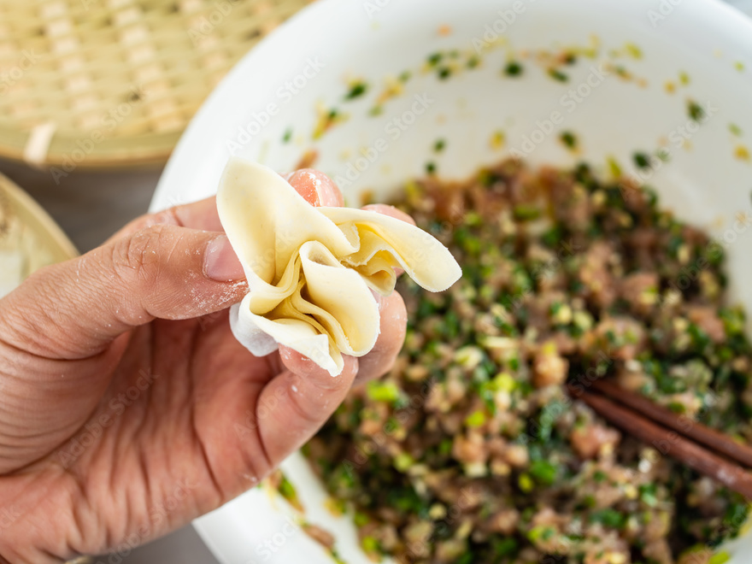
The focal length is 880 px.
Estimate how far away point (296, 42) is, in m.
0.310
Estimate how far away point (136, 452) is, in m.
0.292
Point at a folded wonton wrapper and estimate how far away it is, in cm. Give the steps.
Pixel: (316, 267)
Endpoints: (224, 228), (441, 290)
Apparent size = sqrt((441 - 224)**2 + (290 - 228)**2) = 226 px
Real size ~ 5.5 cm
Depth = focal length * real size / apparent size = 880 * 5.5 / 226 = 21.4 cm
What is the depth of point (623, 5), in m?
0.309
